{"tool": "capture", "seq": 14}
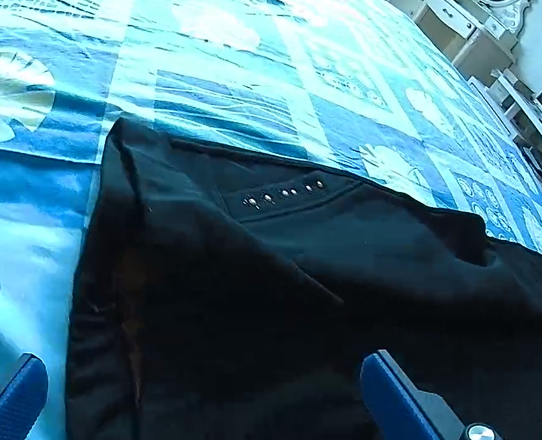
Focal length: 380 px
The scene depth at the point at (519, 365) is 35.0 cm.
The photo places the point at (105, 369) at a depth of 15.1 cm.
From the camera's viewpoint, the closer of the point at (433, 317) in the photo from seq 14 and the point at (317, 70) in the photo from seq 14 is the point at (433, 317) in the photo from seq 14.
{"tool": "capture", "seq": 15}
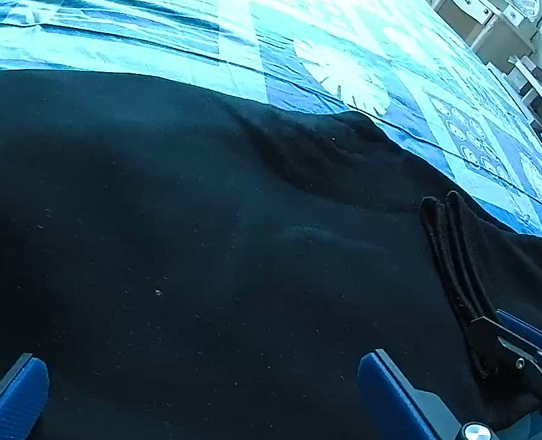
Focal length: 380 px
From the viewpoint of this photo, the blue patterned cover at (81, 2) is 27.0 cm away.
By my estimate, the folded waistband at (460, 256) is 24.0 cm from the camera.
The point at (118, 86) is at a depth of 17.9 cm.
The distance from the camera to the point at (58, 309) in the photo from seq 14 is 17.1 cm.
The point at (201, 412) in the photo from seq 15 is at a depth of 11.4 cm.
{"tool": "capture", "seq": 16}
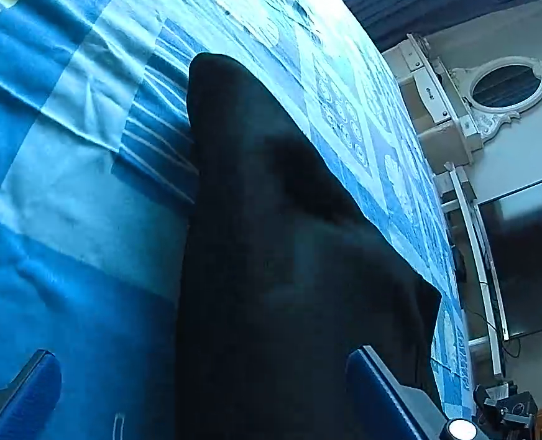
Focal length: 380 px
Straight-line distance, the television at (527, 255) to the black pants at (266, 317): 218.6 cm.
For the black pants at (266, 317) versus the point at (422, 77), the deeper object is the point at (422, 77).
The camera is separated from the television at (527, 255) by 177.5 cm.
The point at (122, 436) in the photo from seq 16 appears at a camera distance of 11.3 cm.
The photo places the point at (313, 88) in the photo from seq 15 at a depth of 32.8 cm.
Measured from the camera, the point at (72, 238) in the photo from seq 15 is 12.5 cm away.
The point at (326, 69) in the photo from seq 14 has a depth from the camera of 54.0 cm.
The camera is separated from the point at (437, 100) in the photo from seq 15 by 50.3 cm.
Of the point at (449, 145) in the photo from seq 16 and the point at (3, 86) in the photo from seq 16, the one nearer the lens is the point at (3, 86) in the photo from seq 16.
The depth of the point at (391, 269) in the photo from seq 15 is 20.8 cm.
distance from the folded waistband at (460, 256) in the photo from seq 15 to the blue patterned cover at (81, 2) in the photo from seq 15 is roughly 36.5 cm
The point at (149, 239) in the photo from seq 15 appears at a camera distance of 14.0 cm.
